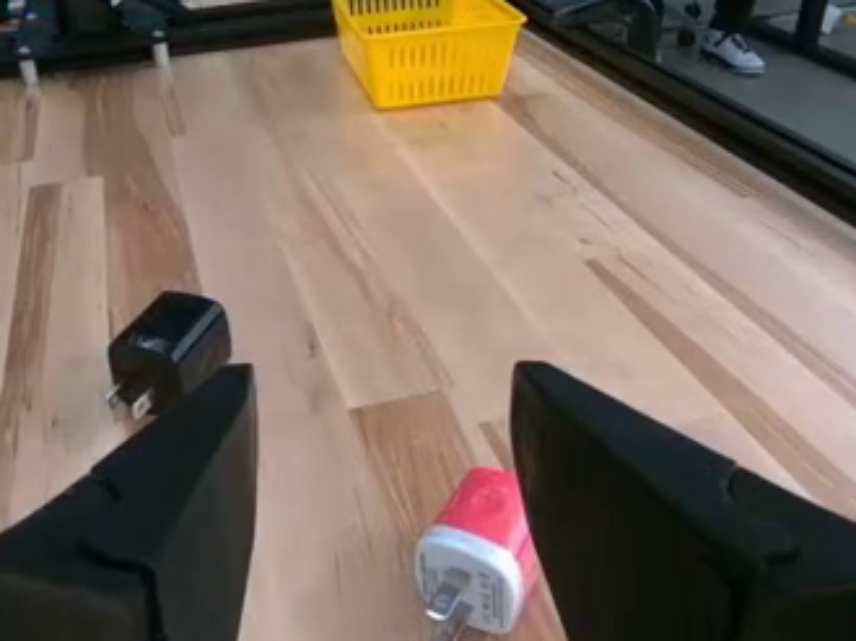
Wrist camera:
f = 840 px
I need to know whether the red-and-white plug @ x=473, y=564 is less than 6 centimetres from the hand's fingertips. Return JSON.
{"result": false}
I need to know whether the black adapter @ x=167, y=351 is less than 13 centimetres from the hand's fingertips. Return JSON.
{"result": false}
